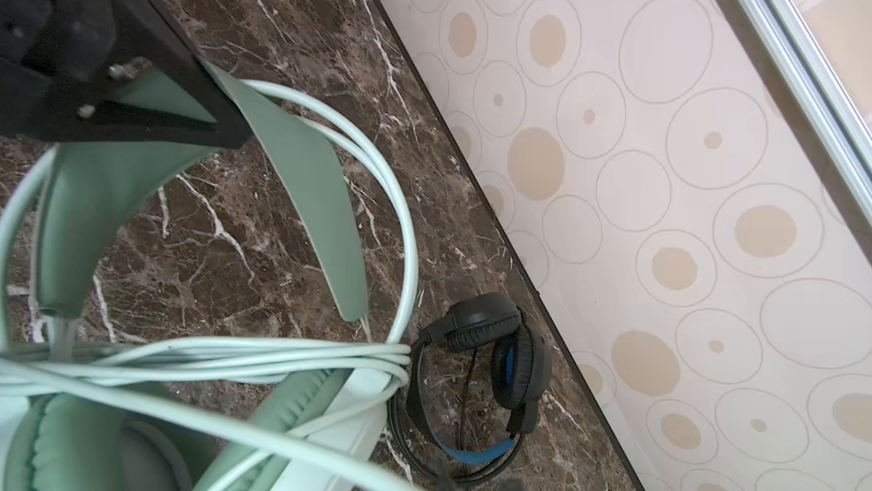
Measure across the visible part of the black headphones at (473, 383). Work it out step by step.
Physical size ~ 19.6 cm
Endpoints: (448, 454), (506, 296)
Size in pixels = sqrt((506 - 448)**2 + (454 - 296)**2) = 168 px
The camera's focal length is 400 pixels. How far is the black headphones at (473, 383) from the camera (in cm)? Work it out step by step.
Depth = focal length * physical size / size in pixels = 400 * 19.6 / 168 = 46.7 cm
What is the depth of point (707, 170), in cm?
46.7
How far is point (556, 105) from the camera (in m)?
0.565
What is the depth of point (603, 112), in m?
0.526
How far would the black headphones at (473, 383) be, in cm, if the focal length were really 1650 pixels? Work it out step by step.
Depth = focal length * physical size / size in pixels = 1650 * 19.6 / 168 = 192.5 cm
